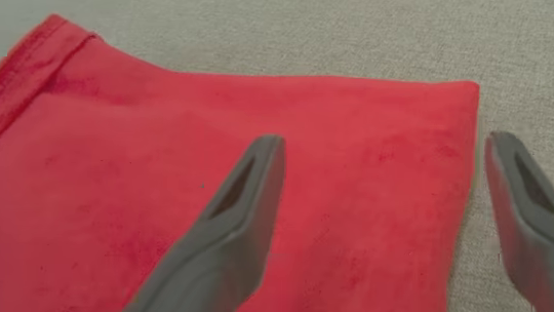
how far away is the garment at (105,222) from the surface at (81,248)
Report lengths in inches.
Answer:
0.4
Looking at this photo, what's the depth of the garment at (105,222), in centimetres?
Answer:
17.4
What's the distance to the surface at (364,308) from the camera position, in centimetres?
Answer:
14.0
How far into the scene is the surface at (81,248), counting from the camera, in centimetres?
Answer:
16.9
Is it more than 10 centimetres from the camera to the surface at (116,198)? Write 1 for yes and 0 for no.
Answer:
1
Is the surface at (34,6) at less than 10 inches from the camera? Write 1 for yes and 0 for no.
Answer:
0
